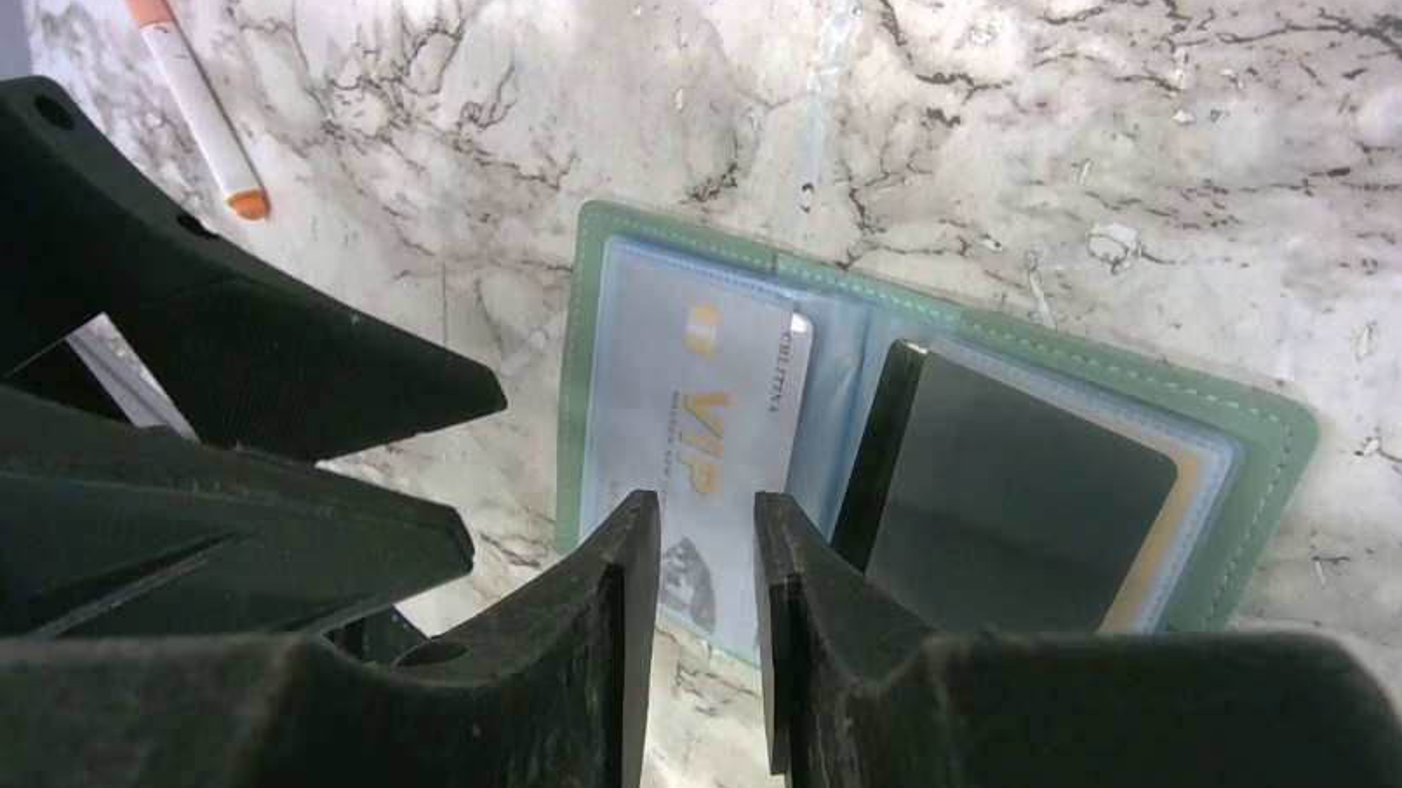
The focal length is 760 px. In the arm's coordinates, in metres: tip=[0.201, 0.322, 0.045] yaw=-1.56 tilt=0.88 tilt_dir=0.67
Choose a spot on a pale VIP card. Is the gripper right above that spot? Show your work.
Pale VIP card: pixel (703, 343)
Going straight down, the gripper lands at: (774, 478)
Gap right in the image ≈ -0.018 m
Gap up in the image ≈ 0.029 m
Image right, in the arm's axes = (cos(yaw), sin(yaw)) = (cos(-1.56), sin(-1.56)) = (0.011, -1.000)
Image up, in the arm's axes = (-sin(yaw), cos(yaw)) = (1.000, 0.011)
Move = gap right * image right + gap up * image up = -0.018 * (0.011, -1.000) + 0.029 * (1.000, 0.011) = (0.029, 0.018) m
New position = tip + move = (0.201, 0.322) + (0.029, 0.018) = (0.230, 0.340) m
Distance to move = sqrt(0.029^2 + 0.018^2) = 0.034 m
Lined up (within 0.02 m)? 0.034 >= 0.02, so no
